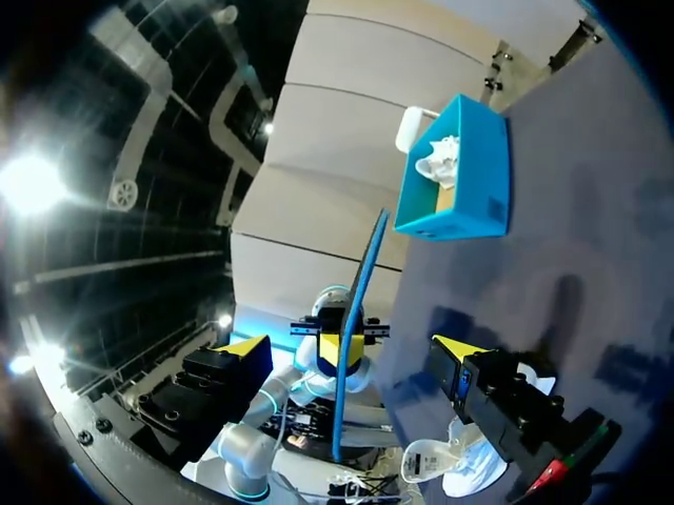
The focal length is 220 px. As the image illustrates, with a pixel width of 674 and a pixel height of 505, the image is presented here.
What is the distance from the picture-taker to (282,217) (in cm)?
167.4

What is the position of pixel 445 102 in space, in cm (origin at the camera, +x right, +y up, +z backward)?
(85.1, 141.4, -150.4)

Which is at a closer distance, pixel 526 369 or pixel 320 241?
pixel 526 369

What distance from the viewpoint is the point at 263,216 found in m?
1.646

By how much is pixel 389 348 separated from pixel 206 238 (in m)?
4.752

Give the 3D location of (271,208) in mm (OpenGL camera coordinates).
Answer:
(-651, 404, -1676)

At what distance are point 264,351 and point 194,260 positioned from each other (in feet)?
16.460

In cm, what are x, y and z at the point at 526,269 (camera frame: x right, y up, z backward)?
(30.3, -1.9, -29.8)

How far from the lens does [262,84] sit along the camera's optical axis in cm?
354.2

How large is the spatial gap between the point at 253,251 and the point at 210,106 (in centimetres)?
350.5

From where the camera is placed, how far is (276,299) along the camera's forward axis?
6.214 feet

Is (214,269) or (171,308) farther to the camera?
(214,269)

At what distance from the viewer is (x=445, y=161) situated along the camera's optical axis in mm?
497

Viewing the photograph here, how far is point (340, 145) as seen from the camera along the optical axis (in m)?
1.761

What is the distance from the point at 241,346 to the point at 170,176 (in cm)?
423.5

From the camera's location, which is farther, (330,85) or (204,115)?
(204,115)

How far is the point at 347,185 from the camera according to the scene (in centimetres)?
186.7

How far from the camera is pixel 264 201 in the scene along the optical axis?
1.685m

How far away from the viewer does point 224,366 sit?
65mm

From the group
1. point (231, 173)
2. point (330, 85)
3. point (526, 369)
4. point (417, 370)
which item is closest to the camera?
point (526, 369)

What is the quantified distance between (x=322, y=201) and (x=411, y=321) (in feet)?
4.355

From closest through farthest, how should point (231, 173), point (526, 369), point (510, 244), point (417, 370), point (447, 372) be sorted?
1. point (447, 372)
2. point (526, 369)
3. point (510, 244)
4. point (417, 370)
5. point (231, 173)

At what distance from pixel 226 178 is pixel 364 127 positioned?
12.829ft
